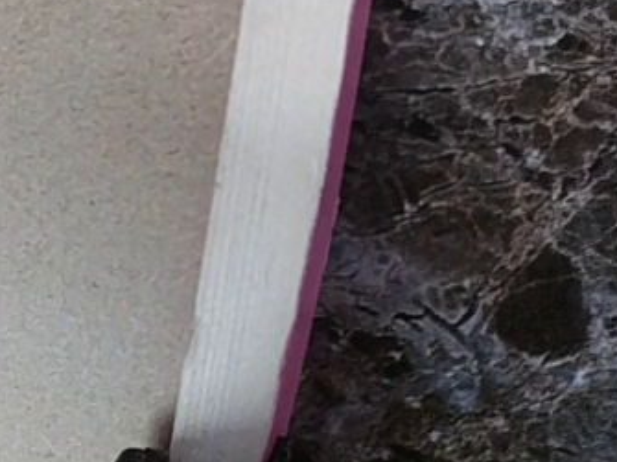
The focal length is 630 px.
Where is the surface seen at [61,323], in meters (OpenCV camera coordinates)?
(-0.044, 0.017, 0.106)

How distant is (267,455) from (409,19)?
0.07 meters

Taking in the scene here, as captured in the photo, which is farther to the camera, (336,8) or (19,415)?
(19,415)

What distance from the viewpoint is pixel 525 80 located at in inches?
3.56

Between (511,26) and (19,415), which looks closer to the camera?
(511,26)

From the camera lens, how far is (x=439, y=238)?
3.82 inches

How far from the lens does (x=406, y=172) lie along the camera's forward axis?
96 mm

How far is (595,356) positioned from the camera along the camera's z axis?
96 mm

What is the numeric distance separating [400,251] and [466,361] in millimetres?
21

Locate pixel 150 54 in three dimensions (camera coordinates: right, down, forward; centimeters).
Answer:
(-2.6, -2.9, 9.8)

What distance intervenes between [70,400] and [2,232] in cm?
3.4

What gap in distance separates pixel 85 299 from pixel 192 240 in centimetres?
2.3

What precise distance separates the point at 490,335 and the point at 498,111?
0.04 meters

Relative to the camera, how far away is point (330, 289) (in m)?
0.10

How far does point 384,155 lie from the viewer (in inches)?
3.80

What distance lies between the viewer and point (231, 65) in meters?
0.10

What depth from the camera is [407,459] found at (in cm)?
10.5

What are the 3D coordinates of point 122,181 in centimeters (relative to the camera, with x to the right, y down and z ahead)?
(-3.1, -0.8, 10.1)

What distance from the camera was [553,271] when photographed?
3.73 inches

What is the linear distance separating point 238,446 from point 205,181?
1.69 inches
